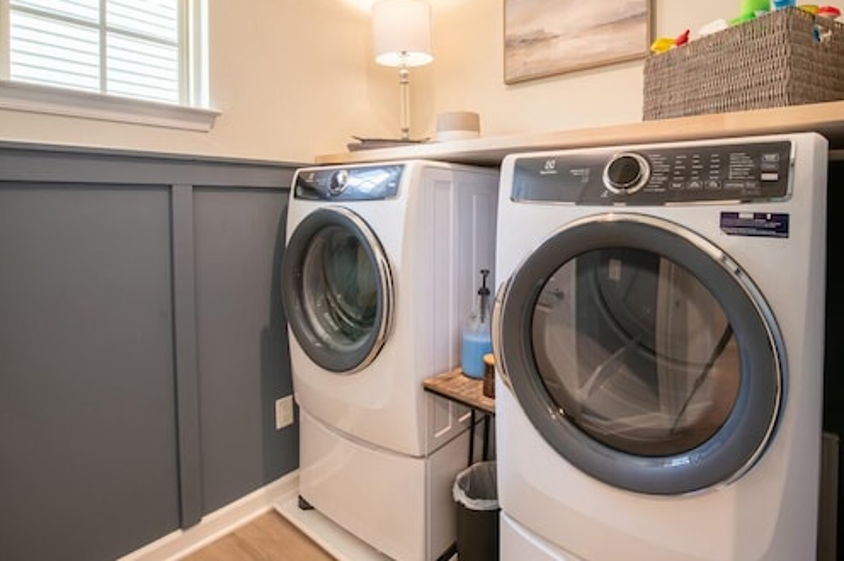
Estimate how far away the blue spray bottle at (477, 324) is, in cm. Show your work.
Opposite edges: (481, 269), (475, 379)
True size ≈ 32.9 cm
Size in the image = √((481 - 475)² + (379 - 269)²) = 110 px
Focal length ≈ 450 px
Distance = focal length · true size / size in the image = 450 · 32.9 / 110 = 134.6 cm
